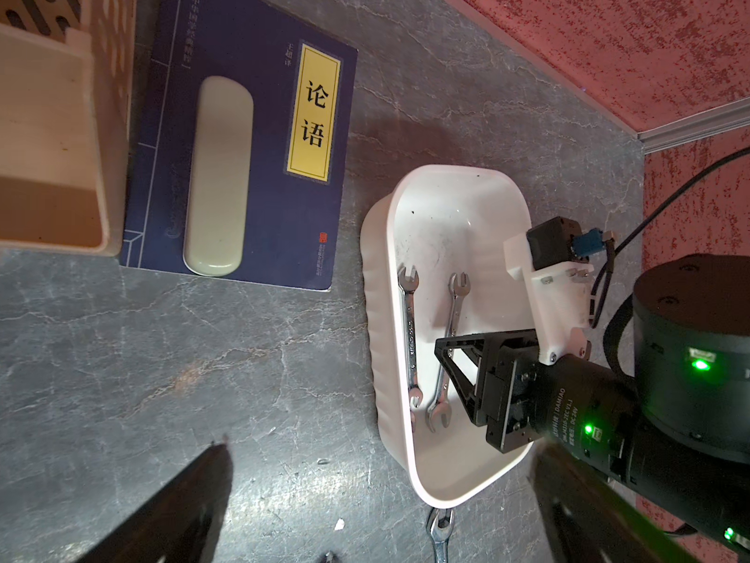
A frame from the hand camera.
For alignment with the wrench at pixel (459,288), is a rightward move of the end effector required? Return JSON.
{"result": true}
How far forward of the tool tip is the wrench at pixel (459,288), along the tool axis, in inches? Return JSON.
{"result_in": 9.0}
